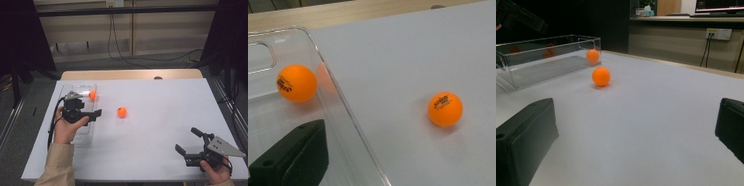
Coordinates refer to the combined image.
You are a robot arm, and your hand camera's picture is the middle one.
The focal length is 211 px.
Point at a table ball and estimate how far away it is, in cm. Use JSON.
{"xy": [446, 109], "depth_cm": 22.8}
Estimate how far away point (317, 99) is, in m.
0.250
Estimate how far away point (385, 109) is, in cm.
25.8
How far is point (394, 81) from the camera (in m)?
0.289
